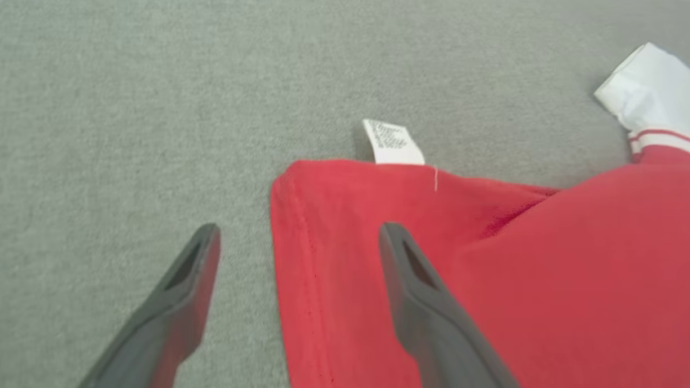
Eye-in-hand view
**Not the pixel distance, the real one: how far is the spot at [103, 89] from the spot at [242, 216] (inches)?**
3.7

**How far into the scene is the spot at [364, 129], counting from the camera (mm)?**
203

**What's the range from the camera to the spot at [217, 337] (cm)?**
14.6

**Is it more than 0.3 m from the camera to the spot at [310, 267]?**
Nope

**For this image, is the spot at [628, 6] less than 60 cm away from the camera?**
Yep

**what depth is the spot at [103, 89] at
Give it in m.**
0.181

